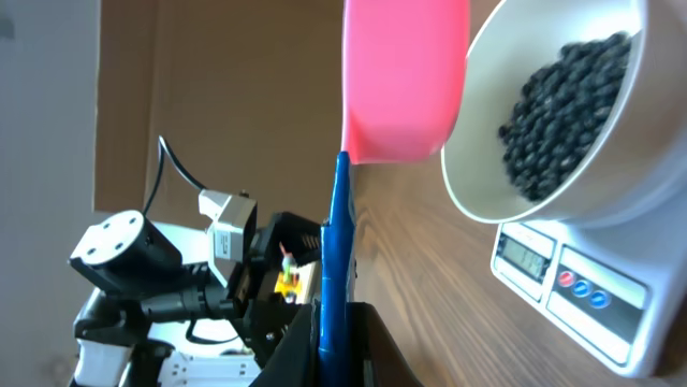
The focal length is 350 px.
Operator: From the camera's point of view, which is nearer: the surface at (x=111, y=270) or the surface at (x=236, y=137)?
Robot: The surface at (x=111, y=270)
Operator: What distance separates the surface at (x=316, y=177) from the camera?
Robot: 104.3 cm
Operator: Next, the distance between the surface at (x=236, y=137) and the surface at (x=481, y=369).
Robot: 84.6 cm
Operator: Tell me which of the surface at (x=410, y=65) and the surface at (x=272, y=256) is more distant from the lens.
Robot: The surface at (x=272, y=256)
